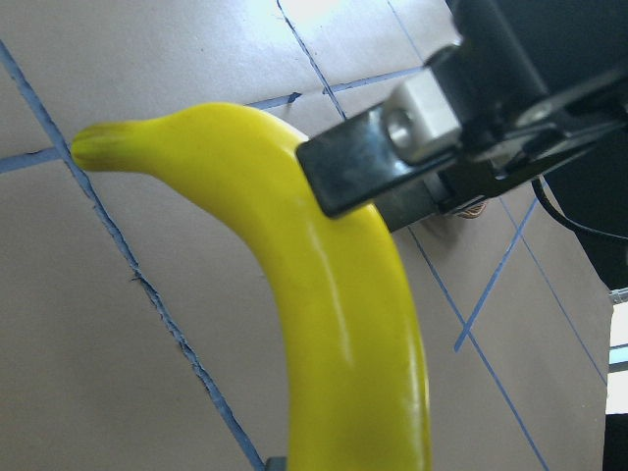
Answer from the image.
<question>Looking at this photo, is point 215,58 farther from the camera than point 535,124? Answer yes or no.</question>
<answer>Yes.</answer>
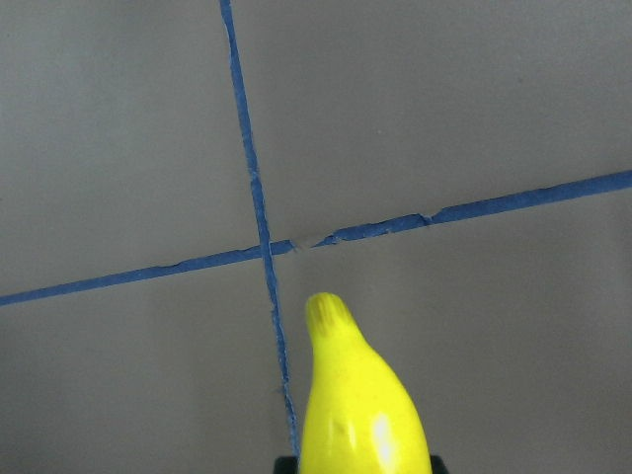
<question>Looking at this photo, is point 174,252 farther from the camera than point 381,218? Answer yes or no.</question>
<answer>Yes.</answer>
